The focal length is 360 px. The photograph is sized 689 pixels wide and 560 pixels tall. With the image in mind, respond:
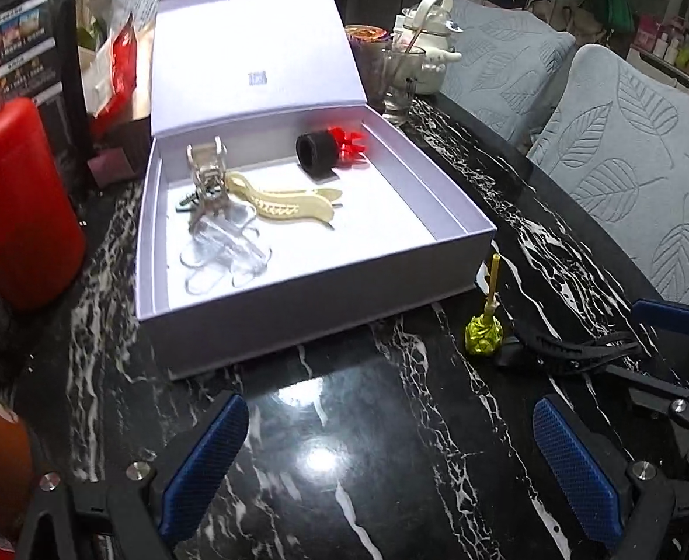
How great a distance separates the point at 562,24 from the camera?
4.957 feet

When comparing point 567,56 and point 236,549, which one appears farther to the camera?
point 567,56

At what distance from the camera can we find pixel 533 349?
0.194 m

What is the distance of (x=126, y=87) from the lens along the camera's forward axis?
0.884 feet

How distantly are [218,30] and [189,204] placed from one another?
0.685 ft

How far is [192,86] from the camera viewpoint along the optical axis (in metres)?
0.299

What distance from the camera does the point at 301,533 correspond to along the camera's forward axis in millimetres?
144

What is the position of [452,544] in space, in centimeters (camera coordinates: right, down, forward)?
(5.1, 13.5, 14.0)

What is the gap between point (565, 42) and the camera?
49.0 centimetres

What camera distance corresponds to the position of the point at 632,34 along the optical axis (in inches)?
51.64

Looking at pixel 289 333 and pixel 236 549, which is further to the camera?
pixel 289 333

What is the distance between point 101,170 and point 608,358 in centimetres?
49.3

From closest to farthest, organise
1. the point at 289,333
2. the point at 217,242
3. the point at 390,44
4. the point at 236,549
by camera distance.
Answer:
the point at 236,549 < the point at 289,333 < the point at 217,242 < the point at 390,44

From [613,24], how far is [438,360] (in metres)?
2.557

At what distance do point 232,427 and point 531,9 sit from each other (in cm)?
221.8

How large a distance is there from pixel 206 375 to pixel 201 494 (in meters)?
0.135

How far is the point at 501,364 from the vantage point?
209 millimetres

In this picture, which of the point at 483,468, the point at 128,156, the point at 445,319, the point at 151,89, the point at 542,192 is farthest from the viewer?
the point at 542,192

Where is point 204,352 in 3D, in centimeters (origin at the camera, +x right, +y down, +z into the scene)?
(-8.1, 4.0, 19.1)

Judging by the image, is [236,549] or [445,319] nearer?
[236,549]

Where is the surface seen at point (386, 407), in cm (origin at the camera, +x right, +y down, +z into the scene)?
(2.3, 7.3, 19.4)

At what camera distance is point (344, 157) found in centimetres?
34.5

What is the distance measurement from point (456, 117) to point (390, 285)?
40.8cm
